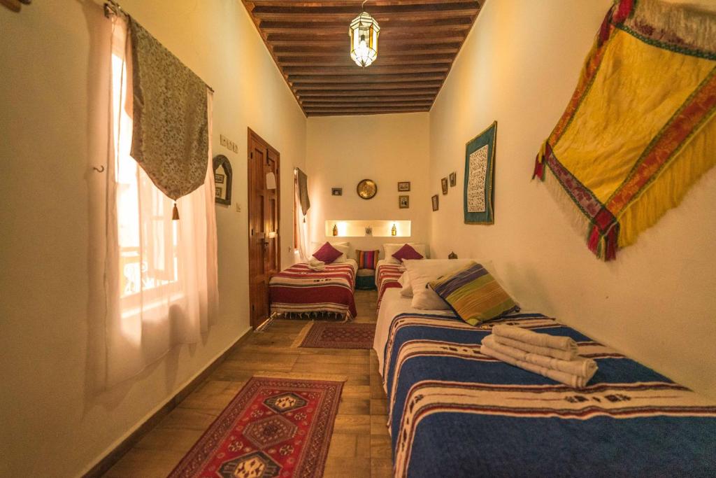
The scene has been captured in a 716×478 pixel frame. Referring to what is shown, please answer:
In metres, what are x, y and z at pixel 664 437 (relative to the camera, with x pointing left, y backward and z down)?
(-0.87, -0.78, 0.56)

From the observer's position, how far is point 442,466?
0.72 metres

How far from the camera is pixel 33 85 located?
3.53ft

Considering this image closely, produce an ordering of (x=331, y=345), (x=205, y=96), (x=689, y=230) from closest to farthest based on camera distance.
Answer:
(x=689, y=230) < (x=205, y=96) < (x=331, y=345)

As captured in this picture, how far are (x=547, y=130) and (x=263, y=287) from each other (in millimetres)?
3301

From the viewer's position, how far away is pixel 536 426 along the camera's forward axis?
819 millimetres

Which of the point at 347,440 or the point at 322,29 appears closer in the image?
the point at 347,440

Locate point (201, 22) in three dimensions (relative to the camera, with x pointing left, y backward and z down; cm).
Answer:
(124, -218, -172)

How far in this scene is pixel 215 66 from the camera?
2.39 metres

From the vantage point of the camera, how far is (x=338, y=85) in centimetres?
457

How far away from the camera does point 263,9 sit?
299cm

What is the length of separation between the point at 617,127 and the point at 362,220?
4702 millimetres

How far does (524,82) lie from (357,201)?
156 inches

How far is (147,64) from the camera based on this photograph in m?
1.52

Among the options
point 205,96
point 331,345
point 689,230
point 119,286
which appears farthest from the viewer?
point 331,345

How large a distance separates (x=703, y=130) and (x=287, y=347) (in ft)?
9.89

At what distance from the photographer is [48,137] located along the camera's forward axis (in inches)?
44.3

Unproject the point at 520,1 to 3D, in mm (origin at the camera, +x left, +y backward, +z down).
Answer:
(-1273, -2156, -1861)

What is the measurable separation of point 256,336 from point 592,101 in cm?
337

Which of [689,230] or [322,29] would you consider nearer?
[689,230]

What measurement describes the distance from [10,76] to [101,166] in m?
0.40

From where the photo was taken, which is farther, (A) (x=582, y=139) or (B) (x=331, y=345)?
(B) (x=331, y=345)

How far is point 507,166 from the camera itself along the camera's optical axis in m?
2.32
